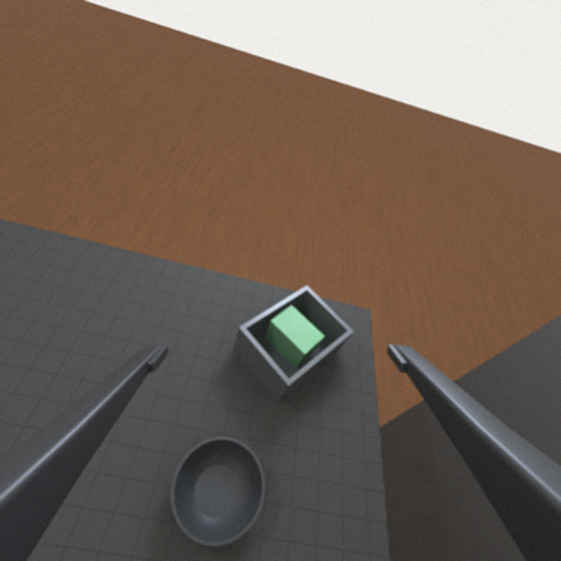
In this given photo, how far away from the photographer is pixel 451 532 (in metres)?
0.68

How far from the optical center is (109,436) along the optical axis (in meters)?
0.37

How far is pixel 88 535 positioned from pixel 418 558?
76.8cm

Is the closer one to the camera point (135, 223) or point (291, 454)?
point (291, 454)

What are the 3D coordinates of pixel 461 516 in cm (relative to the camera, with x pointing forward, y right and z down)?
(66.2, 36.5, 47.7)

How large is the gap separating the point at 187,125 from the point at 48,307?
2.47m

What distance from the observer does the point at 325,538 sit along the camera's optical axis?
362mm

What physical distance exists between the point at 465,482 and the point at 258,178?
2.08 meters

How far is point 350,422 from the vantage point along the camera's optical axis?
0.45m

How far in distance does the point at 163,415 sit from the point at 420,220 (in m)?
2.48

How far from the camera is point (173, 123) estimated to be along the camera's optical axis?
2.52 metres

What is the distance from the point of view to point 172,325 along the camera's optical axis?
480mm

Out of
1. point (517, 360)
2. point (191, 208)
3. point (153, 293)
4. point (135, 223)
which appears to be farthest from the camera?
point (191, 208)

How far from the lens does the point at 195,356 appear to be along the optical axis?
0.46 m

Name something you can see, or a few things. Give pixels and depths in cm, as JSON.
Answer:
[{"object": "bin", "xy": [265, 364], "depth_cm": 42.0}, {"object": "bowl", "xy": [217, 491], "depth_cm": 36.2}, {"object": "block", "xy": [293, 336], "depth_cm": 45.6}]

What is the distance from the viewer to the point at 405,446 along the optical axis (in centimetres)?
90.3

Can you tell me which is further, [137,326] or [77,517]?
[137,326]

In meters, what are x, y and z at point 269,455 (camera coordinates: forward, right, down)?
(0.402, -0.013, 0.214)
